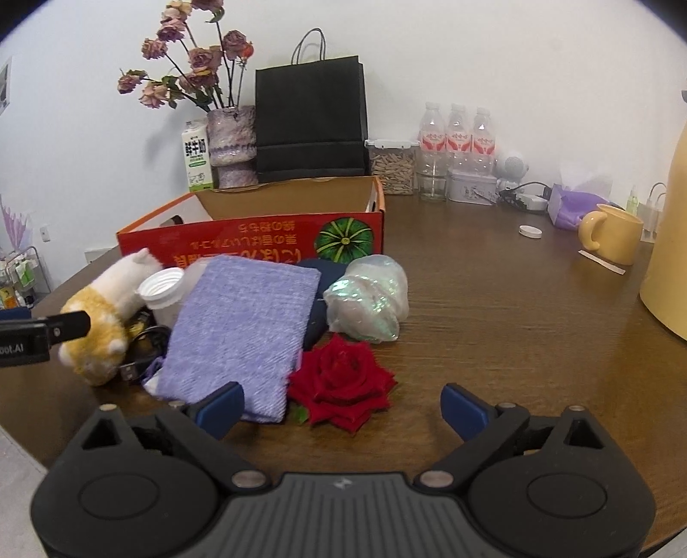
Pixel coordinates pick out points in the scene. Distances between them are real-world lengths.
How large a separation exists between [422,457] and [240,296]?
0.560 feet

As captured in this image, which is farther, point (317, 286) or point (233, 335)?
point (317, 286)

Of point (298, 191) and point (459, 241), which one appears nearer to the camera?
point (459, 241)

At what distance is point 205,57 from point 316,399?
0.707 m

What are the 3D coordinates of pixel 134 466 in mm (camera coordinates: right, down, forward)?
(-45, 33, 51)

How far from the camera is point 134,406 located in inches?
7.34

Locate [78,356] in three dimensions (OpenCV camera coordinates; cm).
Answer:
(-19.6, 3.5, 17.3)

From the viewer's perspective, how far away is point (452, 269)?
0.347 metres

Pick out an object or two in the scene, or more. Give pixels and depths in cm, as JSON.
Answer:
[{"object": "rose", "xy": [341, 381], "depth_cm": 16.9}]

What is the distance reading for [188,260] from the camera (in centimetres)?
33.3

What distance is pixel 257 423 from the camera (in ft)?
0.593

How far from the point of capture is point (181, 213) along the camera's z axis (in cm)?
45.7

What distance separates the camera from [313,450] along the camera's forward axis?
0.165 meters

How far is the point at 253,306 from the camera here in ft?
0.751

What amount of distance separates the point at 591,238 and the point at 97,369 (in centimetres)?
64.1

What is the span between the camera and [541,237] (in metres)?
0.447

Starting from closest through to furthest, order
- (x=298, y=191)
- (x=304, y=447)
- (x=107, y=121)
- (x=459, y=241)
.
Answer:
(x=304, y=447) < (x=459, y=241) < (x=298, y=191) < (x=107, y=121)

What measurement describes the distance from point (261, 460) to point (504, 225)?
1.707 feet
